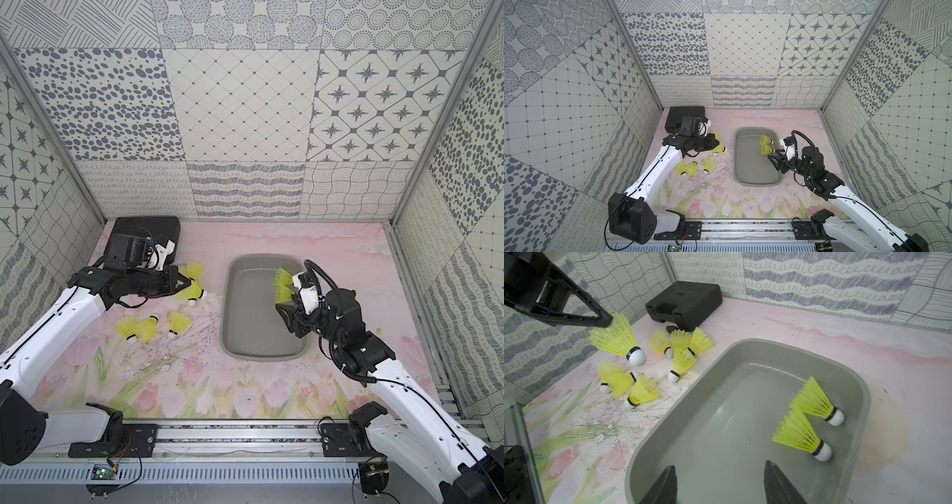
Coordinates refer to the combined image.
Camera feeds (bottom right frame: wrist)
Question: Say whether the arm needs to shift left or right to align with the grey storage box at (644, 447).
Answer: left

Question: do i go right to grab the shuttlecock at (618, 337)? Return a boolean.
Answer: False

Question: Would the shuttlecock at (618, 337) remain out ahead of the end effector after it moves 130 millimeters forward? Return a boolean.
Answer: True

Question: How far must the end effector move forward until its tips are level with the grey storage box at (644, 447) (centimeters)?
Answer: 13

